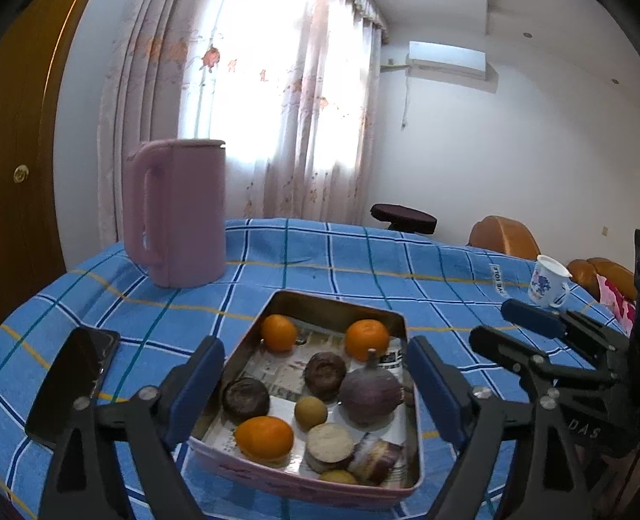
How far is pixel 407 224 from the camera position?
6.897 feet

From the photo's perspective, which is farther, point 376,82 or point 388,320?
point 376,82

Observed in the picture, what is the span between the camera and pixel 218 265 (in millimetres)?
385

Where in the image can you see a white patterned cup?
(549,283)

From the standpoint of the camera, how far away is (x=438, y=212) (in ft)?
7.896

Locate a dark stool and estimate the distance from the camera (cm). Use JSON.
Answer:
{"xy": [402, 215], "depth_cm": 209.2}

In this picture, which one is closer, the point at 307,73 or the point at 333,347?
the point at 333,347

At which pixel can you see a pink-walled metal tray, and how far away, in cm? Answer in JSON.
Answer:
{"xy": [338, 304], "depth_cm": 28.3}

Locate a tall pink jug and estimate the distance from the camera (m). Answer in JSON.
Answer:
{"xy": [181, 213], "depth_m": 0.312}

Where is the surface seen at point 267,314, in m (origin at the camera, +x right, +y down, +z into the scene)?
(-0.055, 0.057, 0.264)

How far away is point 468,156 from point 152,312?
2.716 meters

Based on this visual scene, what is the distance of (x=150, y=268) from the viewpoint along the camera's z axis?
0.331 meters

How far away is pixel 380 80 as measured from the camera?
88.51 inches

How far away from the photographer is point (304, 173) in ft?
5.334

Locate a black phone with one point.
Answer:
(73, 382)

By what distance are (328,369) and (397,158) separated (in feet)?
8.668

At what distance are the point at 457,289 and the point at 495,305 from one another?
3.40 inches

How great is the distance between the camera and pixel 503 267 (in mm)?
503

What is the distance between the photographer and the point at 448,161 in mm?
2227

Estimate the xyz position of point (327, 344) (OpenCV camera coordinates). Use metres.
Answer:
(0.009, 0.094, 0.279)

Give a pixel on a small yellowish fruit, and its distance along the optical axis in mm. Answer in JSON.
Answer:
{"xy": [311, 411], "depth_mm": 168}

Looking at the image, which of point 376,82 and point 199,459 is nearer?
point 199,459

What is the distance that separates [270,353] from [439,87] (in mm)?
2858
